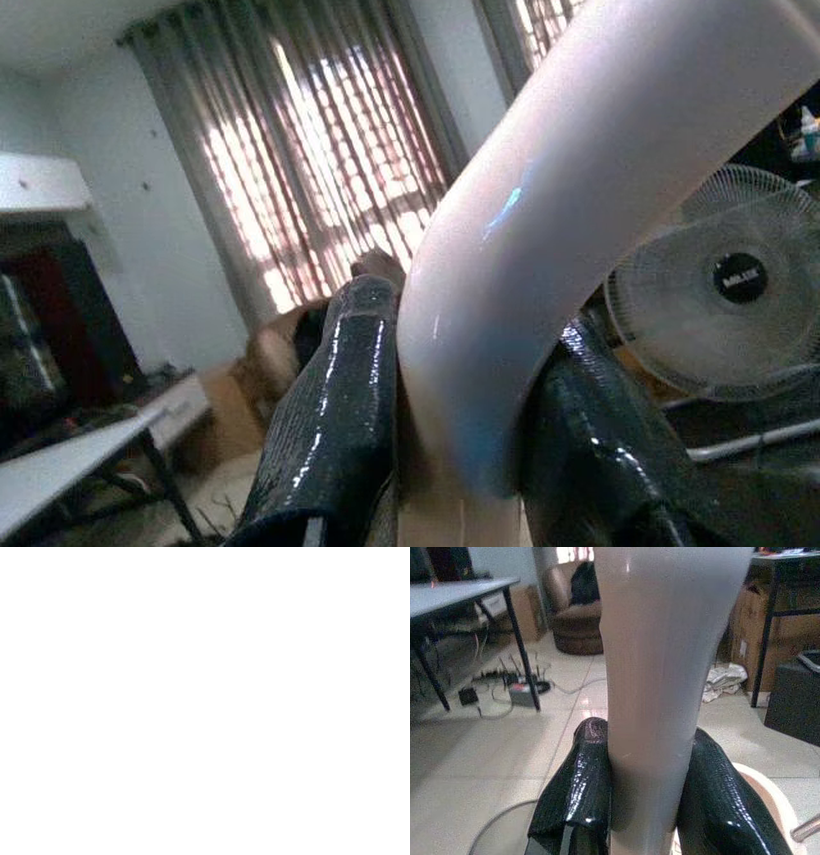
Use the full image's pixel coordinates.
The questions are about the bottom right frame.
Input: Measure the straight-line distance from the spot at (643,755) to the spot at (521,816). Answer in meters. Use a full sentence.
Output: The real-world distance between the spot at (643,755) and the spot at (521,816) is approximately 0.736 meters.
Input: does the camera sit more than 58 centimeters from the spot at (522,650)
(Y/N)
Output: Y
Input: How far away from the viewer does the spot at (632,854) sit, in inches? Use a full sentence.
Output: The camera is separated from the spot at (632,854) by 3.2 inches.
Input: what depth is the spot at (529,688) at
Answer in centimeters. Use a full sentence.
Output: From where the picture was taken, the spot at (529,688) is about 147.3 centimeters away.
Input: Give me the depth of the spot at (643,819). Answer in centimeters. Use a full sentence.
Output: The camera is separated from the spot at (643,819) by 7.2 centimeters.
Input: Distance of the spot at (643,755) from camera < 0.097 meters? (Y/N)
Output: Y
